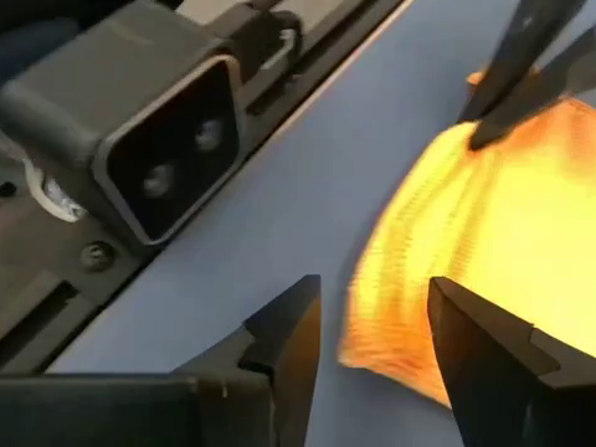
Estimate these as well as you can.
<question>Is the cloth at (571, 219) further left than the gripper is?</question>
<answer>No</answer>
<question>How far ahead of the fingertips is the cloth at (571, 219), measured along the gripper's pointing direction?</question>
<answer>About 1.9 inches.</answer>
